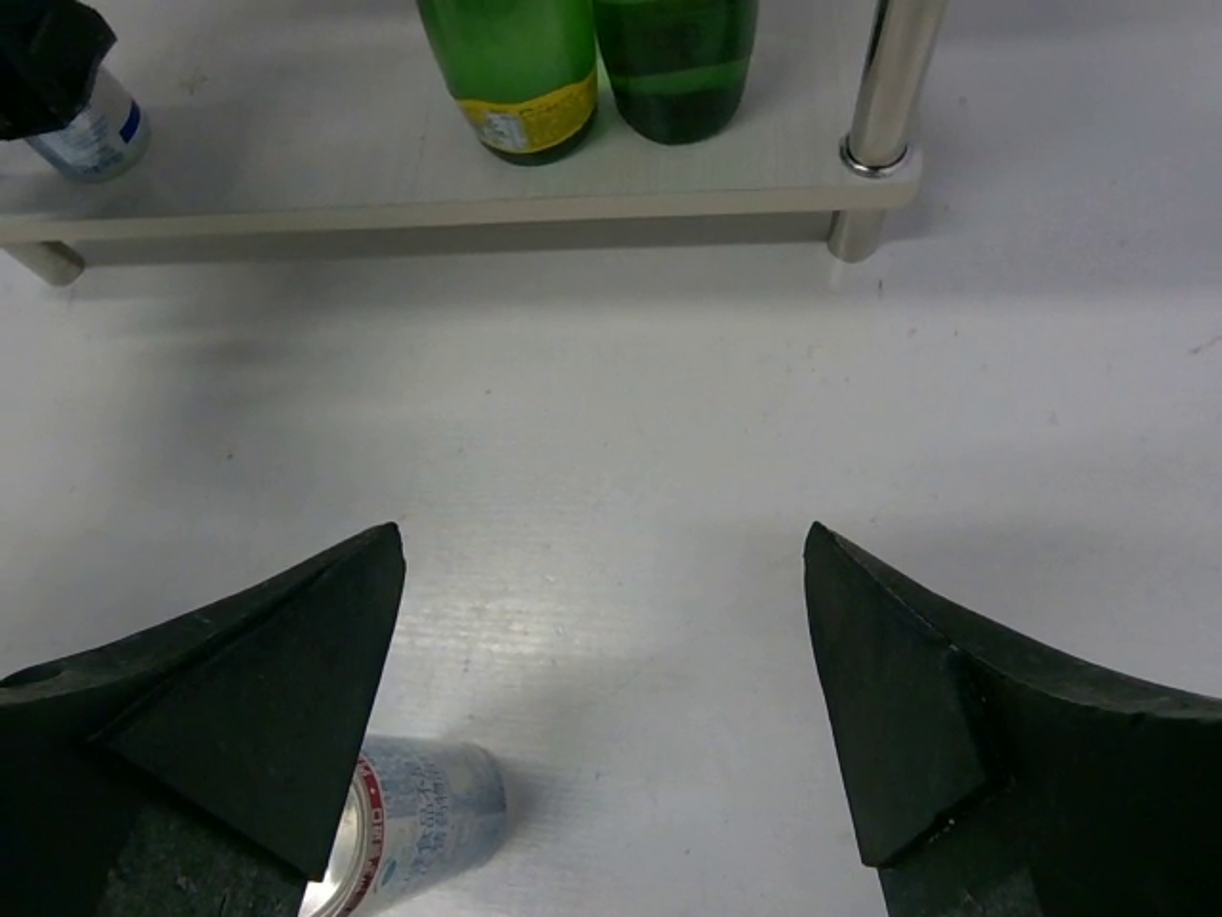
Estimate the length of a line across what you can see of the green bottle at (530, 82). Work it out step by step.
True span ≈ 6.3 cm
Edge pixels: (445, 82), (596, 82)
Span in the image = 596 - 445 = 151 px
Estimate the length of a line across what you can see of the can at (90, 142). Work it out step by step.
True span ≈ 5.0 cm
Edge pixels: (61, 171), (132, 101)
Span in the image = √((132 - 61)² + (171 - 101)²) = 100 px
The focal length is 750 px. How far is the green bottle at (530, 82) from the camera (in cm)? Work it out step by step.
Distance = focal length · true span / span in the image = 750 · 6.3 / 151 = 31.3 cm
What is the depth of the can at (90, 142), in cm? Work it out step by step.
Distance = focal length · true span / span in the image = 750 · 5.0 / 100 = 37.5 cm
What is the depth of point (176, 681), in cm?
7.7
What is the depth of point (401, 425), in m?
0.378
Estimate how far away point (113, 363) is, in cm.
41.4
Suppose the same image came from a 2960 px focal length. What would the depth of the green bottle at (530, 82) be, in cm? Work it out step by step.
Distance = focal length · true span / span in the image = 2960 · 6.3 / 151 = 123.5 cm
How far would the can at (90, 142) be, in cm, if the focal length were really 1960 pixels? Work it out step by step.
Distance = focal length · true span / span in the image = 1960 · 5.0 / 100 = 98.0 cm
